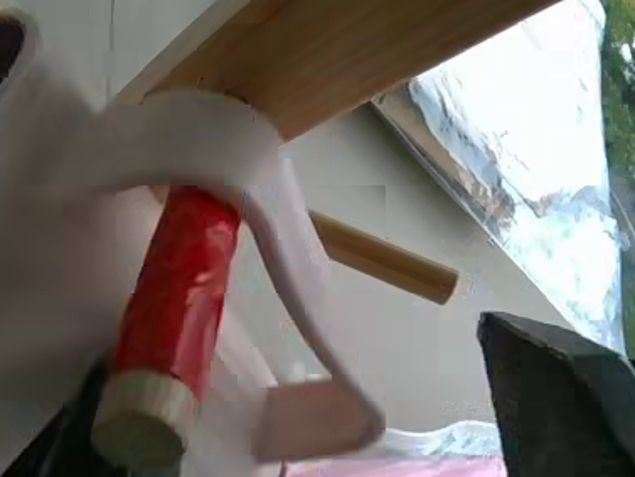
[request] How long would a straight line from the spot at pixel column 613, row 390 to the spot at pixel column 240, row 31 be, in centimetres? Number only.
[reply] 6.4
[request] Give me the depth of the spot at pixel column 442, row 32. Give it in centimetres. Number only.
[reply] 8.5
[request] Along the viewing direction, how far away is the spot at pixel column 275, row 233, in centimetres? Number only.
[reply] 8.1
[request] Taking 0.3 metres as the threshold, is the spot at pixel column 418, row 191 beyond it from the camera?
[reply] yes
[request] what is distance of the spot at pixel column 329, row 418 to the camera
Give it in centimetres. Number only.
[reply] 11.8
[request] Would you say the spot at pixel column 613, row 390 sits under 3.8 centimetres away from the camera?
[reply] no
